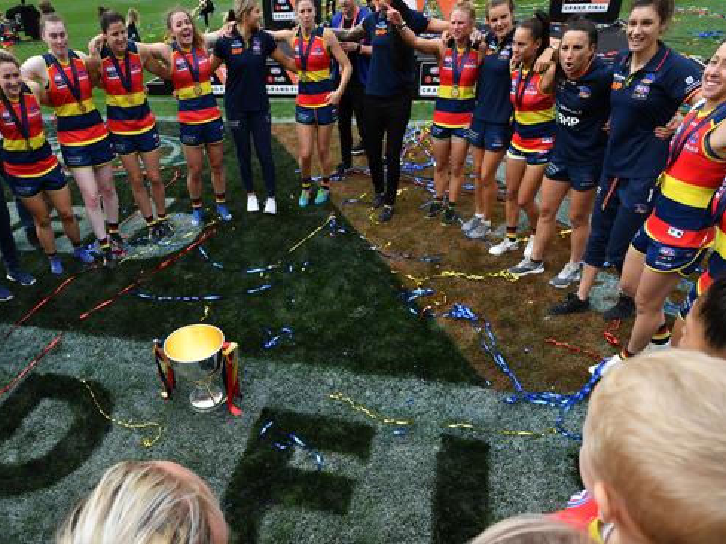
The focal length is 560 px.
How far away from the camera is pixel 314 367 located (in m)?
4.79

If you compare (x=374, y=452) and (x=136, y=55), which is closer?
(x=374, y=452)

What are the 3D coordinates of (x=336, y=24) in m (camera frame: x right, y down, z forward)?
(-0.36, -3.37, 7.60)

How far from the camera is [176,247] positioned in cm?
672

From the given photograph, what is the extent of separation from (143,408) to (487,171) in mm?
4297

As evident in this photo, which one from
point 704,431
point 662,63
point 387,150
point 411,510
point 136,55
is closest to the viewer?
point 704,431

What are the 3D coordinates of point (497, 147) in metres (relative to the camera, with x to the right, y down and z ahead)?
(1.43, -1.33, 6.07)

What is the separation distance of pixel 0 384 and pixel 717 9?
19726 mm

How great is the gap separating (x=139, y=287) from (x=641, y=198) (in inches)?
194

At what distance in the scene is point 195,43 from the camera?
632 cm

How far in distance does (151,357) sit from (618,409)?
4569 mm

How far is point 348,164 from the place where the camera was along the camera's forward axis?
858 cm

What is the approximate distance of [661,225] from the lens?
13.6 ft

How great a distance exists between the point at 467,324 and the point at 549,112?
7.14 ft

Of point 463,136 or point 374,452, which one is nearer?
point 374,452

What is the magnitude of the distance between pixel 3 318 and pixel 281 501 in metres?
3.85

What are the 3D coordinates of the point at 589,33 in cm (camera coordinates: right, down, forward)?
(185, -196, 471)

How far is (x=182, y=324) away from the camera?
17.7 ft

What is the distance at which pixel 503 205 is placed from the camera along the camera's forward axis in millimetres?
7481

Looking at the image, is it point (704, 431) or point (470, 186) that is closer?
point (704, 431)

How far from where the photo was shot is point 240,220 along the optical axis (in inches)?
286

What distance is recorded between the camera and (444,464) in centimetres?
388

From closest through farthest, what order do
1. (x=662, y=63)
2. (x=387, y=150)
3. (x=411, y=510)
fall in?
(x=411, y=510) < (x=662, y=63) < (x=387, y=150)
